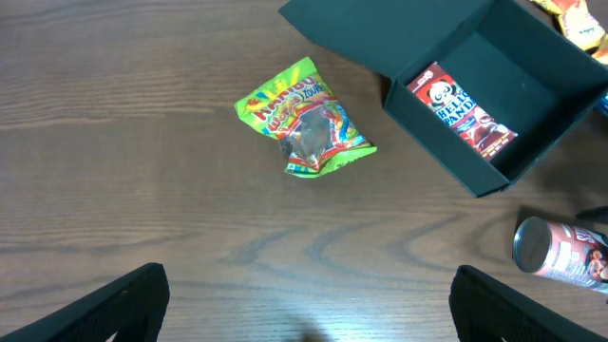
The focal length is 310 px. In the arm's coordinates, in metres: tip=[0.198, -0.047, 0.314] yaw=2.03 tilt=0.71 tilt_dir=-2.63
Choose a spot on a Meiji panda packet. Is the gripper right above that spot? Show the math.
Meiji panda packet: at (433, 86)
Spot straight below the gripper: (315, 258)
Gap right in the image ≈ 0.153 m
Gap up in the image ≈ 0.217 m
Image right, in the arm's axes = (cos(yaw), sin(yaw)) = (cos(2.03), sin(2.03)) = (-0.443, 0.896)
Image up, in the arm's axes = (-sin(yaw), cos(yaw)) = (-0.896, -0.443)
Move = gap right · image right + gap up · image up = 0.153 · (-0.443, 0.896) + 0.217 · (-0.896, -0.443) = (-0.262, 0.041) m
Goal = tip + move = (0.198, -0.047) + (-0.262, 0.041) = (-0.064, -0.006) m
Distance to move = √((-0.262)² + 0.041²) = 0.265 m
Lined up (within 0.02 m)? 0.265 ≥ 0.02, so no
